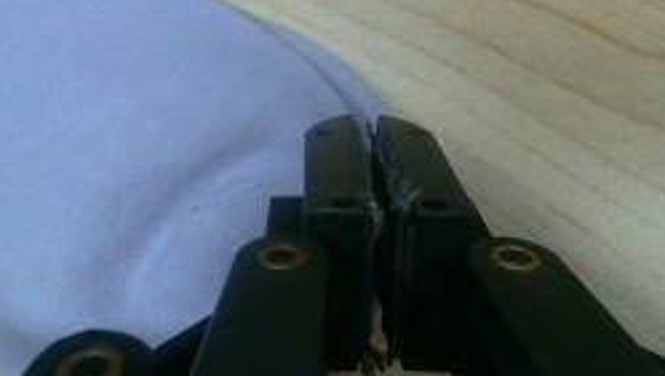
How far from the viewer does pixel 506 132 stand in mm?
125

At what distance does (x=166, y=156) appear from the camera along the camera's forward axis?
0.347 feet

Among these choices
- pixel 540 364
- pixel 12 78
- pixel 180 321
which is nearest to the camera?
pixel 540 364

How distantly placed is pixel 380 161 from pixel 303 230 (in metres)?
0.021

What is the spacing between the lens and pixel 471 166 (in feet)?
0.407

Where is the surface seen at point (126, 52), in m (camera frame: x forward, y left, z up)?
(0.118, 0.043, 0.029)

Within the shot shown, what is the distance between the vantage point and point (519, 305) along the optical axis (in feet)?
0.211

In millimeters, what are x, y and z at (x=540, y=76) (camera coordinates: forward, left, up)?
(128, -46, 25)

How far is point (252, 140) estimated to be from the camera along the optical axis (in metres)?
0.108

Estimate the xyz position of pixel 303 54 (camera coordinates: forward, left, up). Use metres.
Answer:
(0.129, 0.007, 0.030)

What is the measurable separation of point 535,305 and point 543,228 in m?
0.059

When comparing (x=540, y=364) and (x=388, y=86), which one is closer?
(x=540, y=364)

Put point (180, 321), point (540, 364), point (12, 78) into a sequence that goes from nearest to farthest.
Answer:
point (540, 364) < point (180, 321) < point (12, 78)

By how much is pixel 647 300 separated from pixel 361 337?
2.60 inches

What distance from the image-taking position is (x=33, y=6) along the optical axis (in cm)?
12.4

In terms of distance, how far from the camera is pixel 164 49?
0.384 ft

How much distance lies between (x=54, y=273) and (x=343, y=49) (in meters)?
0.077

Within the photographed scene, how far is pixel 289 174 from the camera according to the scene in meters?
0.105

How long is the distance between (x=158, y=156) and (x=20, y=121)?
33 mm

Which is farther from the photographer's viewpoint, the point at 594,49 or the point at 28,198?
the point at 594,49

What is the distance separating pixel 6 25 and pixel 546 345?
12.4 cm

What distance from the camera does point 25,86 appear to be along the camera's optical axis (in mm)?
117
